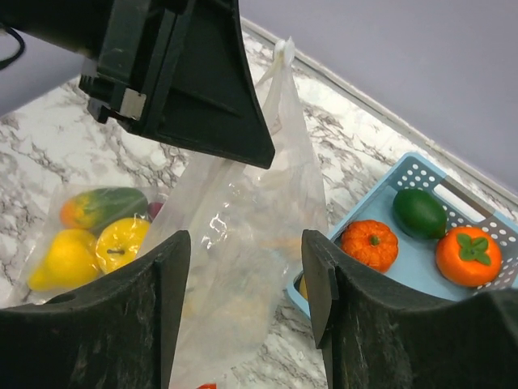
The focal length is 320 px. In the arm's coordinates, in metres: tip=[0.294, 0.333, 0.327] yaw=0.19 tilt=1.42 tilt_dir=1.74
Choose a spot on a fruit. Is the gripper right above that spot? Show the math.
Fruit: at (468, 257)
Spot straight below the gripper: (230, 331)
Error right in the picture ≈ 0.317 m
Error up in the picture ≈ 0.082 m
Picture right, in the arm's axes = (cos(yaw), sin(yaw)) = (cos(0.19), sin(0.19)) = (0.982, 0.189)
Picture up, in the arm's axes = (-sin(yaw), cos(yaw)) = (-0.189, 0.982)
Move = error right · picture right + error up · picture up = 0.317 · (0.982, 0.189) + 0.082 · (-0.189, 0.982) = (0.296, 0.140) m
New position = tip + move = (0.294, 0.333) + (0.296, 0.140) = (0.590, 0.473) m
Length of the move = √(0.296² + 0.140²) = 0.327 m
Lined up (within 0.02 m)? 0.327 ≥ 0.02, so no
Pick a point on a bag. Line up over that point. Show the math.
Bag: at (95, 227)
Spot straight below the gripper: (230, 331)
Error right in the picture ≈ -0.175 m
Error up in the picture ≈ 0.113 m
Picture right, in the arm's axes = (cos(yaw), sin(yaw)) = (cos(0.19), sin(0.19)) = (0.982, 0.189)
Picture up, in the arm's axes = (-sin(yaw), cos(yaw)) = (-0.189, 0.982)
Move = error right · picture right + error up · picture up = -0.175 · (0.982, 0.189) + 0.113 · (-0.189, 0.982) = (-0.193, 0.078) m
New position = tip + move = (0.294, 0.333) + (-0.193, 0.078) = (0.101, 0.411) m
Length of the move = √((-0.193)² + 0.078²) = 0.208 m
Lined up before moving (within 0.02 m)? 0.208 ≥ 0.02, so no
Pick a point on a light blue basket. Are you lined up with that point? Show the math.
Light blue basket: at (414, 269)
Spot straight below the gripper: (230, 331)
Error right in the picture ≈ 0.273 m
Error up in the picture ≈ 0.083 m
Picture right, in the arm's axes = (cos(yaw), sin(yaw)) = (cos(0.19), sin(0.19)) = (0.982, 0.189)
Picture up, in the arm's axes = (-sin(yaw), cos(yaw)) = (-0.189, 0.982)
Move = error right · picture right + error up · picture up = 0.273 · (0.982, 0.189) + 0.083 · (-0.189, 0.982) = (0.252, 0.133) m
New position = tip + move = (0.294, 0.333) + (0.252, 0.133) = (0.546, 0.466) m
Length of the move = √(0.252² + 0.133²) = 0.285 m
Lined up (within 0.02 m)? 0.285 ≥ 0.02, so no
